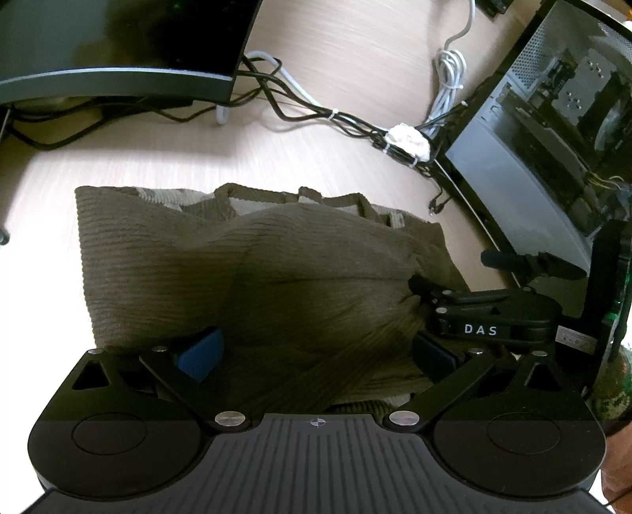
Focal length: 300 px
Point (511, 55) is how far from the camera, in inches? around 11.4 in
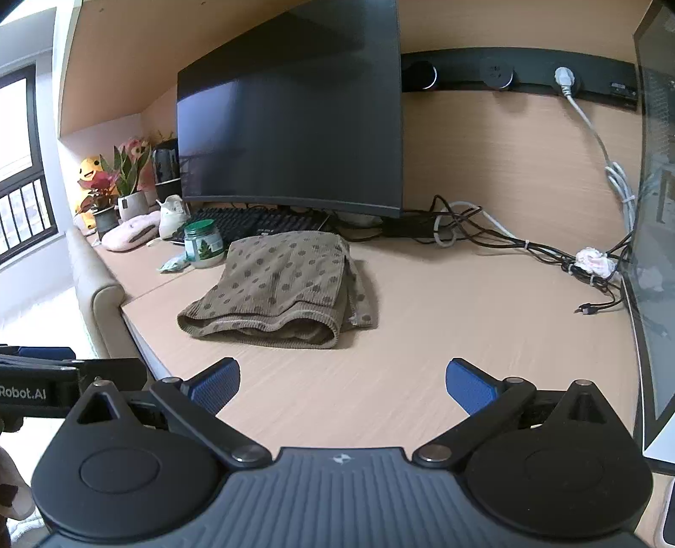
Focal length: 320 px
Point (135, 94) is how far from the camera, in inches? around 42.2 in
